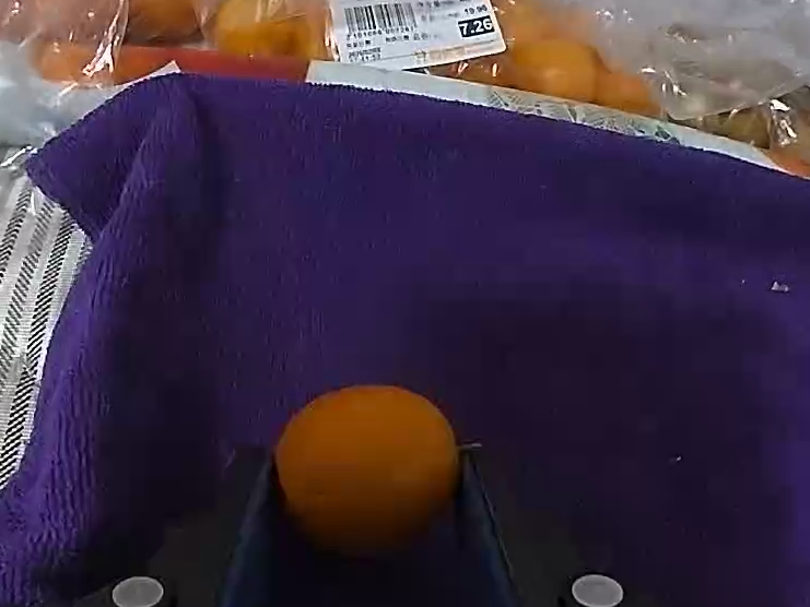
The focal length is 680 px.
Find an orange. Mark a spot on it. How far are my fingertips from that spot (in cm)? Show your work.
Where the fingertips would meet: pixel (364, 467), depth ≈ 13.1 cm
Orange: pixel (368, 466), depth ≈ 10.5 cm
Forward = object depth - fingertip depth = 10.5 - 13.1 = -2.6 cm
Right of the fingertips ≈ 0.1 cm
Down from the fingertips ≈ -0.7 cm
Straight-line distance = sqrt(forward^2 + right^2 + down^2) = sqrt((-2.6)^2 + 0.1^2 + (-0.7)^2) = 2.7 cm
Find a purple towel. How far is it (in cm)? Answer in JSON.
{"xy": [594, 301], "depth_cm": 18.3}
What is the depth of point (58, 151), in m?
0.15
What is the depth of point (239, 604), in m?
0.08
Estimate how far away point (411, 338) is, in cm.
16.4
